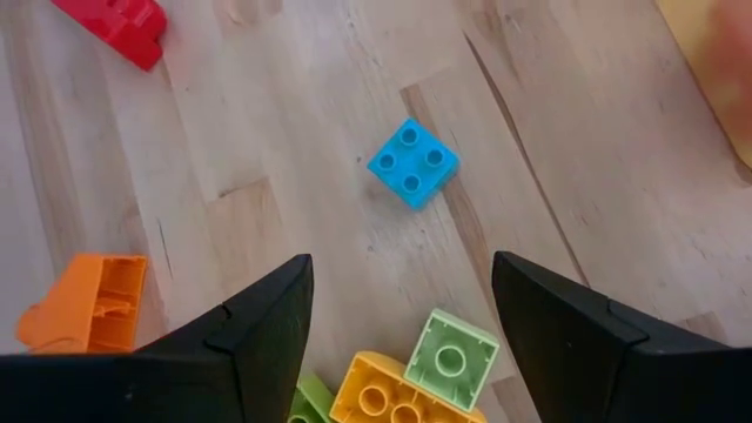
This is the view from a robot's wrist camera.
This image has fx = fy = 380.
The light-blue block at (413, 163) — how much sideways and how much up or down to line up (cm)?
right 0.7, up 1.2
Operator question: is the pale green block at (452, 351) to the gripper's left in this view? Return a boolean.
False
How far is the orange block at (87, 307) laterally from where the fingertips are (cm)?
left 16.5
Is it an upward or downward move in the gripper's image to point at the pale green block at (452, 351)?
down
